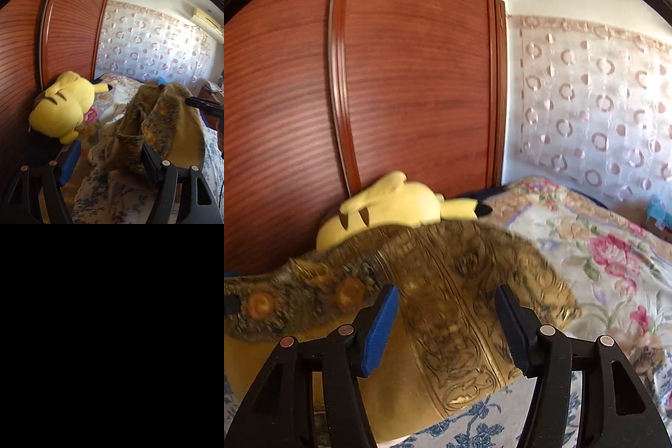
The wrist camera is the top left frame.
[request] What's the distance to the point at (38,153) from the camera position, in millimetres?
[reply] 357 mm.
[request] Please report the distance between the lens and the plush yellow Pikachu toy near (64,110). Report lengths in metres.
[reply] 0.389 m.
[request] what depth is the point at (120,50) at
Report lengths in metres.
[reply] 1.642 m.
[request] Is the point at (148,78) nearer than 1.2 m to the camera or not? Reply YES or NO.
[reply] NO.
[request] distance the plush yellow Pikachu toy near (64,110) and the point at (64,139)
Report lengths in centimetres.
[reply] 11.9 cm.
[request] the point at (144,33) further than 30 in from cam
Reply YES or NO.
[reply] YES.
